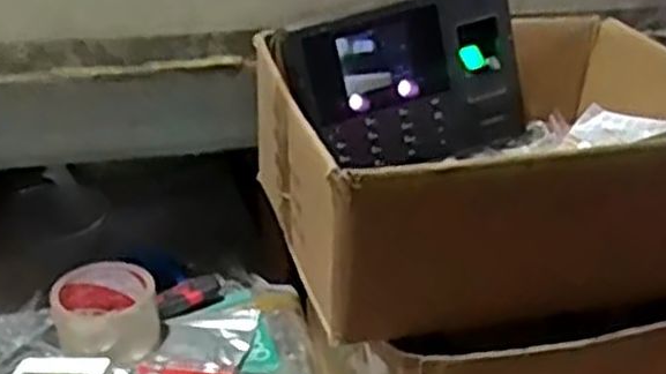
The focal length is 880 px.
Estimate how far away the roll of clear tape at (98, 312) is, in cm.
78.9
